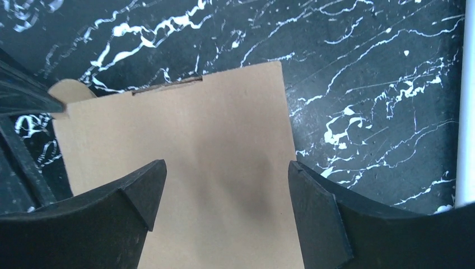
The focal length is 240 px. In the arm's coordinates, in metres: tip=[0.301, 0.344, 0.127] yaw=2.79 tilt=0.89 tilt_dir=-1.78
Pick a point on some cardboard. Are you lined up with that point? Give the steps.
Cardboard: pixel (210, 124)
Spot straight below the gripper: (236, 159)
Offset right in the picture ≈ -0.021 m
Offset up in the picture ≈ 0.028 m
Picture right, in the arm's axes = (cos(yaw), sin(yaw)) = (cos(2.79), sin(2.79)) = (-0.939, 0.344)
Picture up, in the arm's axes = (-sin(yaw), cos(yaw)) = (-0.344, -0.939)
Move = offset right × picture right + offset up × picture up = -0.021 × (-0.939, 0.344) + 0.028 × (-0.344, -0.939) = (0.010, -0.034) m
New position = tip + move = (0.301, 0.344) + (0.010, -0.034) = (0.311, 0.310) m
Length of the move = √(0.010² + (-0.034)²) = 0.035 m
Lined up (within 0.02 m)? 0.035 ≥ 0.02, so no
